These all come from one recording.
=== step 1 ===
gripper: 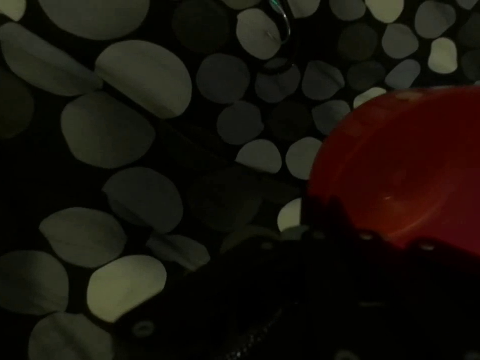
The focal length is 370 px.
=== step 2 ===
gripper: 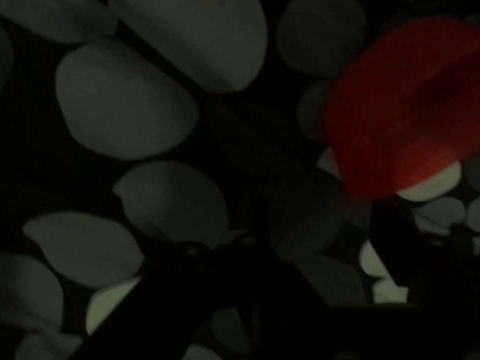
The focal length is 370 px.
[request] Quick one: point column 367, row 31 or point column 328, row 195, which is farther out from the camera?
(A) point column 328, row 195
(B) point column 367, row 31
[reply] A
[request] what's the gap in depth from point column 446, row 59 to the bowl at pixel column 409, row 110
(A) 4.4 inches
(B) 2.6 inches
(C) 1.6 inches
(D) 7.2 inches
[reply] B
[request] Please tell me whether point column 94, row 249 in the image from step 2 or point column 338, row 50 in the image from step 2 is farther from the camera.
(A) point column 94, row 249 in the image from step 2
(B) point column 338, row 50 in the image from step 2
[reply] A
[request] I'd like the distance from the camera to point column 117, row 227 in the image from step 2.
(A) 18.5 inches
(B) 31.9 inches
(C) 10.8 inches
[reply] C
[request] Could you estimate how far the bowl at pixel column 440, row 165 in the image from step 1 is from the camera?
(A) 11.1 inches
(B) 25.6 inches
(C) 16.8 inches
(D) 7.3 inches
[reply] D
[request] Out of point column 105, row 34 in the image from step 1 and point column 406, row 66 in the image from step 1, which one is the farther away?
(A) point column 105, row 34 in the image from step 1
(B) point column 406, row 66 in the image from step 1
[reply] B
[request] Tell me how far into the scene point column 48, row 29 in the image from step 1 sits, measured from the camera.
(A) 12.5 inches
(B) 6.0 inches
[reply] A
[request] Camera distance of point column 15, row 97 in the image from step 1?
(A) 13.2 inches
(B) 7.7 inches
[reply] A
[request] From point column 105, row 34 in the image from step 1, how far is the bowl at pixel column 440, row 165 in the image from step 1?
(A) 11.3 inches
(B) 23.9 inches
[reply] A
